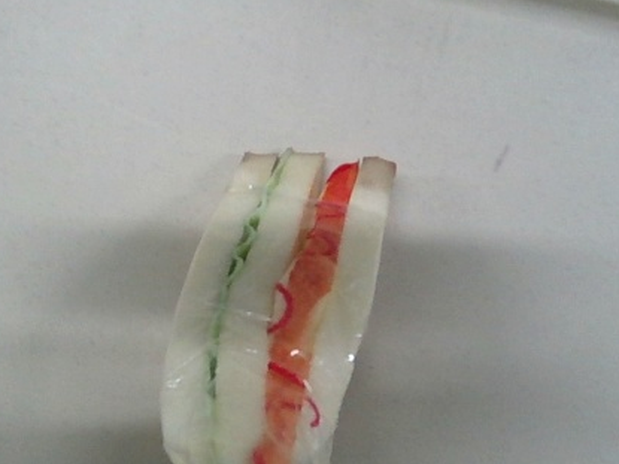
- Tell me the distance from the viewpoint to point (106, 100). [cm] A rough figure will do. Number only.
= 19
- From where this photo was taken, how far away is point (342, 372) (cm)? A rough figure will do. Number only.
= 13
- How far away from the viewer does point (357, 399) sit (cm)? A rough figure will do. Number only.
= 21
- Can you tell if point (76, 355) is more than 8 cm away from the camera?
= Yes
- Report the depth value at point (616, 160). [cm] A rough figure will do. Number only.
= 21
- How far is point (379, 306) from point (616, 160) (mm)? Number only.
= 99
